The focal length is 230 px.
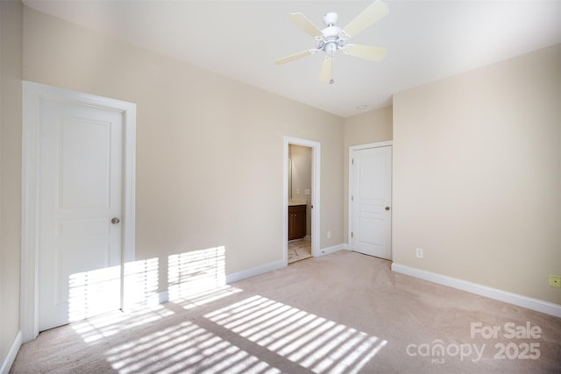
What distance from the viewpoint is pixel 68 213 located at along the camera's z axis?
209 cm

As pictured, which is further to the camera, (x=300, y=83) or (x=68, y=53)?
(x=300, y=83)

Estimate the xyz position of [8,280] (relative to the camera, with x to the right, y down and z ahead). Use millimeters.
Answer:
(-1887, 650, 1582)

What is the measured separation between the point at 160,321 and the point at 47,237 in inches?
48.8

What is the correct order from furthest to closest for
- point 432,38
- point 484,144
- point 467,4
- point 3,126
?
point 484,144 > point 432,38 > point 467,4 > point 3,126

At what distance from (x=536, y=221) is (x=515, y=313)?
38.7 inches

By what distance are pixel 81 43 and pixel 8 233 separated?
1697 mm

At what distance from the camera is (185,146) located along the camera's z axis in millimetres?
2670

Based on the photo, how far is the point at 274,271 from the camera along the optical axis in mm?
3455

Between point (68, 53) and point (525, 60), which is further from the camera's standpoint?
point (525, 60)

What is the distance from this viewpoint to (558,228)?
7.52 ft

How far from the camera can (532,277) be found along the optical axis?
243 centimetres

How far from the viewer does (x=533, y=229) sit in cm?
243

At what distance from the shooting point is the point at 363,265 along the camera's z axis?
12.3ft

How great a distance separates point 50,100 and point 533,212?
191 inches

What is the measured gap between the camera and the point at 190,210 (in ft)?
8.93

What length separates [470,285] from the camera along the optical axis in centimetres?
282

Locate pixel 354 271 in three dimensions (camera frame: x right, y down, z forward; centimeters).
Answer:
(114, 129, 350)

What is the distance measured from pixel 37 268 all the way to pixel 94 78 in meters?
1.74

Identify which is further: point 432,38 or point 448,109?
point 448,109

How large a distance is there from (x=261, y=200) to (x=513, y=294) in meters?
3.16

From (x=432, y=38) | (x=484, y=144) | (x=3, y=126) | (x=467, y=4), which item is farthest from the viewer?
(x=484, y=144)

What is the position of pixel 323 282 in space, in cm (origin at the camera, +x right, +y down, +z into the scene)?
(57, 129, 308)
